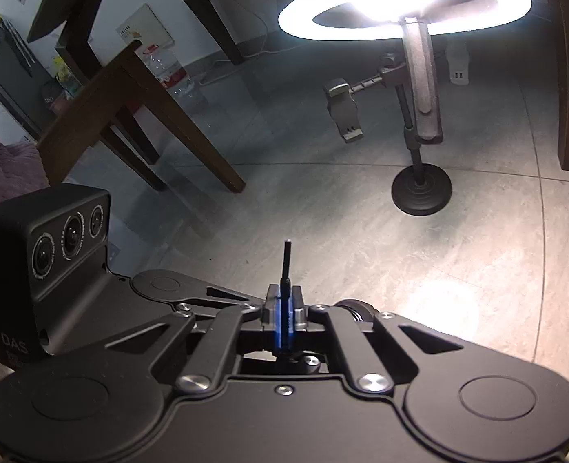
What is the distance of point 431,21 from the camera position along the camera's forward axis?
0.680ft

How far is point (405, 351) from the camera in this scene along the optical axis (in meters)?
0.07

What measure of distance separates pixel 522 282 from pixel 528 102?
0.43 m

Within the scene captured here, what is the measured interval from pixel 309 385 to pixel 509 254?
1.458 feet

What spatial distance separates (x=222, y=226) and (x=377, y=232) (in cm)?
34.8

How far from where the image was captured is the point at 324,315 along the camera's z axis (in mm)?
98

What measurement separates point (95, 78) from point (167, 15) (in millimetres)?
1229

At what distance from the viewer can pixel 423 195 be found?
0.47 m

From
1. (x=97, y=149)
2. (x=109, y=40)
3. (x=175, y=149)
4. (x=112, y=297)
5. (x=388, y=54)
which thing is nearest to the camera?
(x=112, y=297)

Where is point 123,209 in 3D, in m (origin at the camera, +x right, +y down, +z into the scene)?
(-0.580, -0.076, 0.989)

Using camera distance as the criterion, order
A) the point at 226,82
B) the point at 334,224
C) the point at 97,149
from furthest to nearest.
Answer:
the point at 97,149 > the point at 226,82 > the point at 334,224

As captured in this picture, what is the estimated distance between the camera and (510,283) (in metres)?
0.34

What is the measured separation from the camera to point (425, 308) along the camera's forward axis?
1.265ft

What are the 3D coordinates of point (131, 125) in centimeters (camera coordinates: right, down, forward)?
(-55.2, -37.8, 95.7)

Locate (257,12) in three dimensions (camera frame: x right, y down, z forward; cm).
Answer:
(-11.7, -96.1, 108.7)

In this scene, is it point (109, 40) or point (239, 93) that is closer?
point (239, 93)

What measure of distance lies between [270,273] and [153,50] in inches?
52.69

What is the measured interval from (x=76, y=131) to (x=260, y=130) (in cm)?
54.6

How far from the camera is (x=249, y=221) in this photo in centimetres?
64.7

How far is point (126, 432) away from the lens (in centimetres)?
4.0

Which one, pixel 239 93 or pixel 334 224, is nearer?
pixel 334 224

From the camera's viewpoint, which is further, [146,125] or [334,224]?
[146,125]

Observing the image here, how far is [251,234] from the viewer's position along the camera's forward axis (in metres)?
0.62
